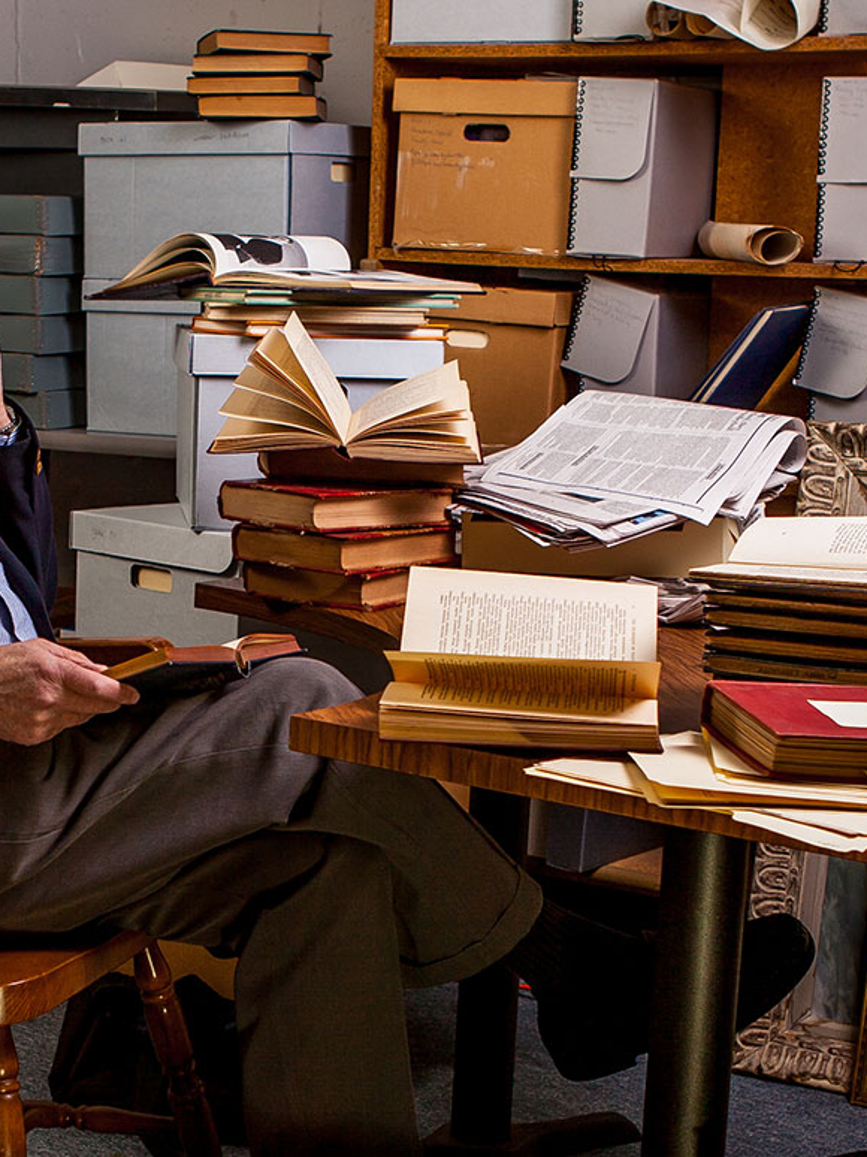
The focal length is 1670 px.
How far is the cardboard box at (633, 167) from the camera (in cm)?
255.3
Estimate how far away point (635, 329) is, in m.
2.633
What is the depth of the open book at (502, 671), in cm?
126.8
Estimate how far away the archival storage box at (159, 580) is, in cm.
242.2
